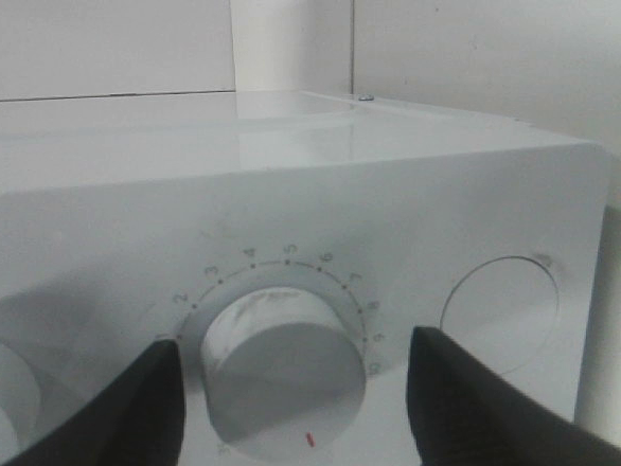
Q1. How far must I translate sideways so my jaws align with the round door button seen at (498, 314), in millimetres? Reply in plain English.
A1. Taken left-right from the claw, the round door button seen at (498, 314) is located 58 mm to the right.

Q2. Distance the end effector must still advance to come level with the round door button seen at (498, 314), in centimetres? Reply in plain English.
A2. Along where the gripper points, the separation between its tips and the round door button seen at (498, 314) is 2.2 cm.

